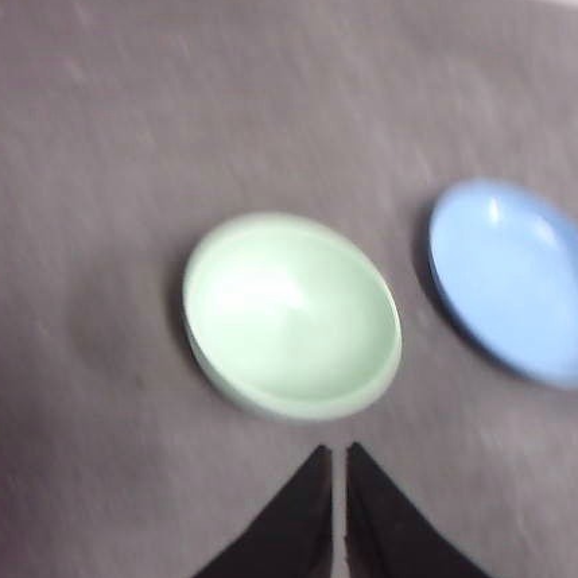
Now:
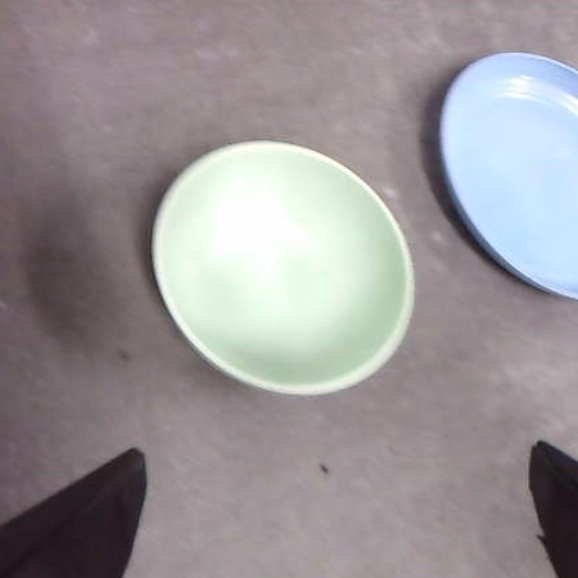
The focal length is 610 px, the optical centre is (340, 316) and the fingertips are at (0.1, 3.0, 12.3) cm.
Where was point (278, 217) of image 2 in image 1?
[289, 284]
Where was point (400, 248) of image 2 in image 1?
[392, 311]
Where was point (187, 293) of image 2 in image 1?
[207, 329]
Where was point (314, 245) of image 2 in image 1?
[318, 309]
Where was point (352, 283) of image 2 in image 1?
[348, 340]
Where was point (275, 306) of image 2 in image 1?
[281, 349]
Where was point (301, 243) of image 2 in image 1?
[306, 306]
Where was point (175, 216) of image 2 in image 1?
[204, 271]
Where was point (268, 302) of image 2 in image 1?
[275, 349]
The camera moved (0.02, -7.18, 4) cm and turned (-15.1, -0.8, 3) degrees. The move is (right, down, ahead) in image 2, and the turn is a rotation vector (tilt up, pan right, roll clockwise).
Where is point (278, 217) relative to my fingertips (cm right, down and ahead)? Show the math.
In image 1: (289, 284)
Lens distortion: small
Corrected for the turn = (289, 284) rotated by (15.1, 0.8, -3) degrees = (289, 119)
Disparity in y = 119 - 217 = -98 px
Pixels from centre = 119 - 316 = -197 px
Depth = (focal length · move down - pixels from centre · move ahead) / disparity = (610 · (-7.18) - (-197) · 4) / (-98) = (-4379.8 - (-788)) / (-98) = -3591.8 / (-98) = 36.7 cm
Right of the camera = (x - centre x) · depth / focal length = (278 - 340) · 36.7 / 610 = -3.7 cm
Down from the camera = (y - centre y) · depth / focal length = (217 - 316) · 36.7 / 610 = -6.0 cm
From the fingertips = (right, down, depth) - fingertips = (-3.7, -6.0, 36.7) - (0.1, 3.0, 12.3) = (-3.8, -9.0, 24.4) cm
If I closed now, would that point be between the fingertips? no
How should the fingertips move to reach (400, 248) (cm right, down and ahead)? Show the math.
In image 1: (392, 311)
Lens distortion: small
Corrected for the turn = (392, 311) rotated by (15.1, 0.8, -3) degrees = (398, 143)
Disparity in y = 143 - 248 = -105 px
Pixels from centre = 143 - 316 = -173 px
Depth = (focal length · move down - pixels from centre · move ahead) / disparity = (610 · (-7.18) - (-173) · 4) / (-105) = (-4379.8 - (-692)) / (-105) = -3687.8 / (-105) = 35.1 cm
Right of the camera = (x - centre x) · depth / focal length = (400 - 340) · 35.1 / 610 = 3.5 cm
Down from the camera = (y - centre y) · depth / focal length = (248 - 316) · 35.1 / 610 = -3.9 cm
From the fingertips = (right, down, depth) - fingertips = (3.5, -3.9, 35.1) - (0.1, 3.0, 12.3) = (3.4, -6.9, 22.8) cm
If I closed now, would that point be between the fingertips? no
